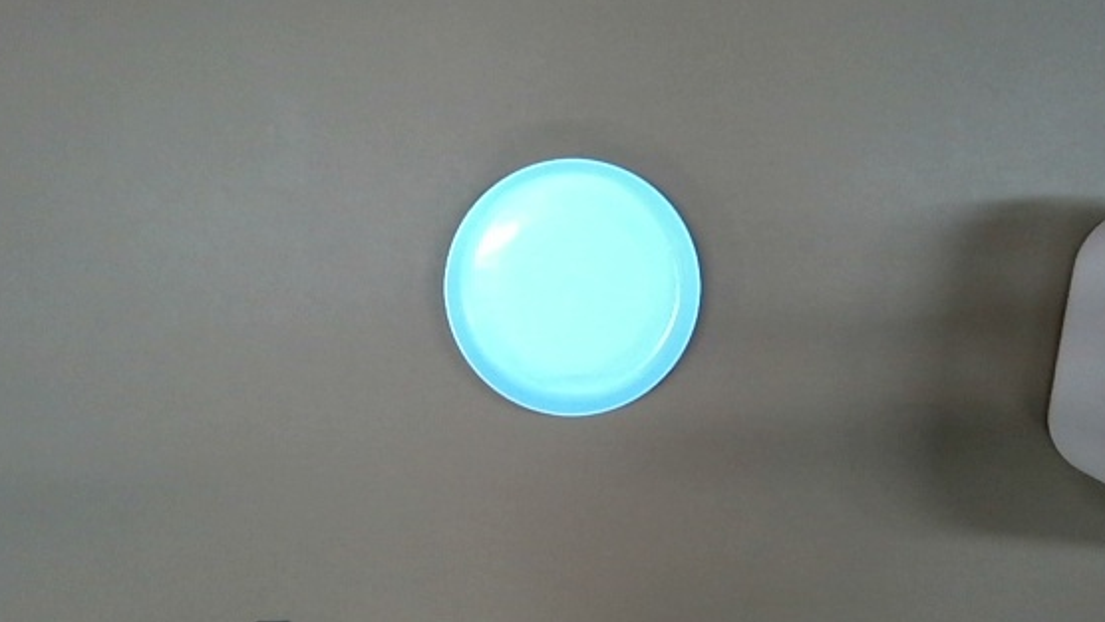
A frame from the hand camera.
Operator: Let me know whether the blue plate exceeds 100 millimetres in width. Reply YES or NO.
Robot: YES
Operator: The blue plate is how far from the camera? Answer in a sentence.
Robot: The depth is 572 millimetres.
